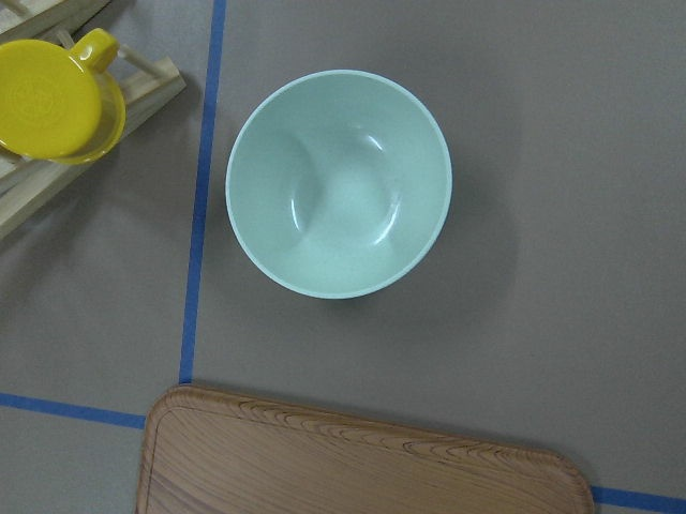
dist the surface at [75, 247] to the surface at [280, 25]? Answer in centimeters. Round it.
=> 23 cm
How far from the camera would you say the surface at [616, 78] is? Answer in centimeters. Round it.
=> 31 cm
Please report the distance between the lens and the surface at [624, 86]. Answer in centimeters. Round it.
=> 31 cm
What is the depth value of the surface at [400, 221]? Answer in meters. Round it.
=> 0.33 m
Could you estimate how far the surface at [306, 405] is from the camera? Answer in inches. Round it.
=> 14 in
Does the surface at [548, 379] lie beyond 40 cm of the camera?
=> no
